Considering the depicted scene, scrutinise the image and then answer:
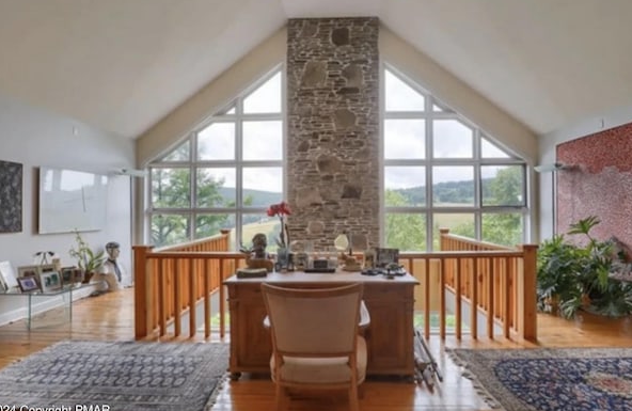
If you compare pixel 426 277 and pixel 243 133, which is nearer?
pixel 426 277

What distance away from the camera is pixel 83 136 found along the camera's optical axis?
5907 millimetres

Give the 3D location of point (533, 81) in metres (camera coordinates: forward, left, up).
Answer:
(5.70, -3.24, 1.84)

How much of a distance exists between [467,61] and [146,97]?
5.27 metres

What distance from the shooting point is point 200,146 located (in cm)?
754

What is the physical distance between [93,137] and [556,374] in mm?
6695

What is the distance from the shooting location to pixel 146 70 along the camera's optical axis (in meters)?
5.67

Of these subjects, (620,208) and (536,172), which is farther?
(536,172)

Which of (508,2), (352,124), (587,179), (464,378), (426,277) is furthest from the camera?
(352,124)

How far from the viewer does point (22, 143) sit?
4.77m

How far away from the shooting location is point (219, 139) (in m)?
7.53

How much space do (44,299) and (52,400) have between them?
114 inches

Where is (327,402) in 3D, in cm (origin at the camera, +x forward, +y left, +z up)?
(253, -7, -130)

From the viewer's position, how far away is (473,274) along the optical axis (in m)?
3.78

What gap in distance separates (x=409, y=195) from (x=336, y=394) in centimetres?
520

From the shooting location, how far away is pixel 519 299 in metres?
3.71

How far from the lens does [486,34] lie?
17.6ft

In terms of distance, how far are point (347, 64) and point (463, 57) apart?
1974mm

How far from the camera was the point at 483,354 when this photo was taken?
3.30 m

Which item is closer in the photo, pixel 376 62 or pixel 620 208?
pixel 620 208

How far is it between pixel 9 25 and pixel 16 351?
10.0ft

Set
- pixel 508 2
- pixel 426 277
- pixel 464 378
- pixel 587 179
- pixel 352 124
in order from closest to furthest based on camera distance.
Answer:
pixel 464 378 < pixel 426 277 < pixel 508 2 < pixel 587 179 < pixel 352 124

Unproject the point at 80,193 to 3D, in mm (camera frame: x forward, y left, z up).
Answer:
(5803, 3526, 175)
